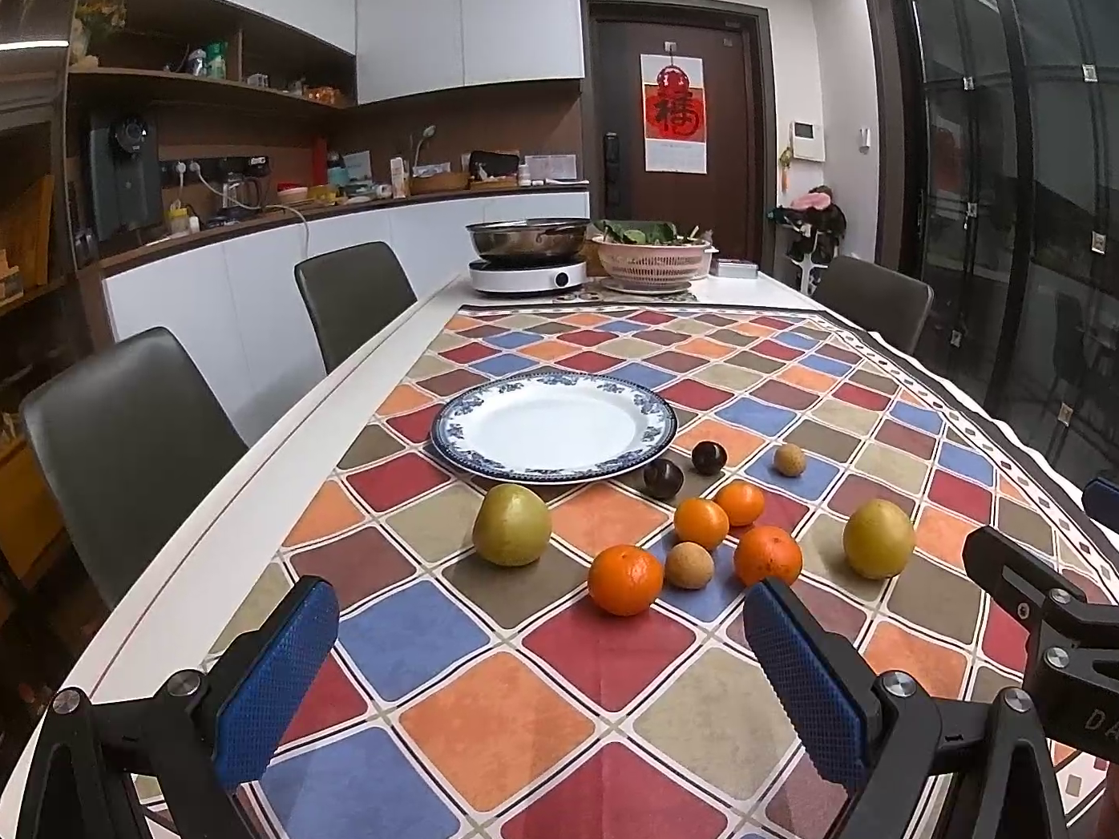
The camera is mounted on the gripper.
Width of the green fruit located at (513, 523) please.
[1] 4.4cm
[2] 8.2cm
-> [1]
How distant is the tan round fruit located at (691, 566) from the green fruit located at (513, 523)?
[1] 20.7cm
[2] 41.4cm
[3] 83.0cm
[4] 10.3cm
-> [4]
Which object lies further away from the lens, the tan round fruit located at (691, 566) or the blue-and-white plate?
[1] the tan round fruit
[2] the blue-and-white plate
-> [2]
